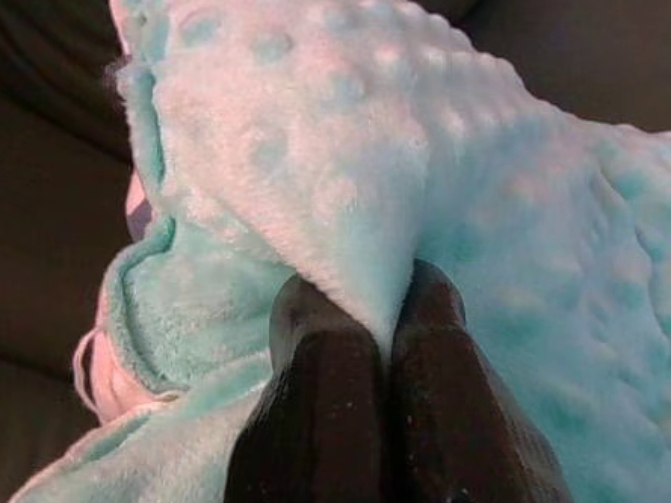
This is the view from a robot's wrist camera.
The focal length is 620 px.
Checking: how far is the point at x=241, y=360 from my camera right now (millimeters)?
About 108 millimeters
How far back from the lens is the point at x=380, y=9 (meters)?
About 0.139 meters
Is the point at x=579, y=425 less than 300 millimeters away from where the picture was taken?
Yes
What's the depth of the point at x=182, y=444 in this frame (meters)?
About 0.091 meters
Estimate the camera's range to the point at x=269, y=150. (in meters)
About 0.101 meters
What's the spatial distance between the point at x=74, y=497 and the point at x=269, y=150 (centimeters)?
About 5.9 centimeters
